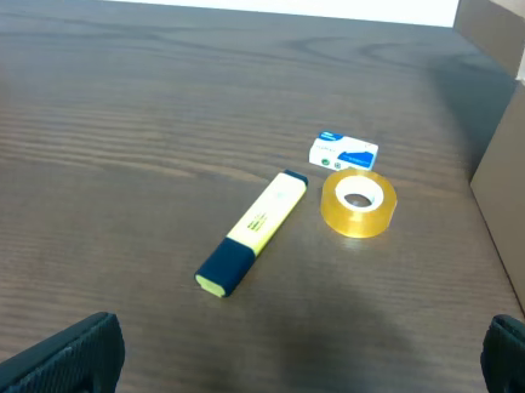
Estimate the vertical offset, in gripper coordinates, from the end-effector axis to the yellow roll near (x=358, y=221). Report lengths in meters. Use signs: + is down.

0.067

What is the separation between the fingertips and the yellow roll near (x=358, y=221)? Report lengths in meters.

0.191

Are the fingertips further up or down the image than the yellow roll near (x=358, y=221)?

down

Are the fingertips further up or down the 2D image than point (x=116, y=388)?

up

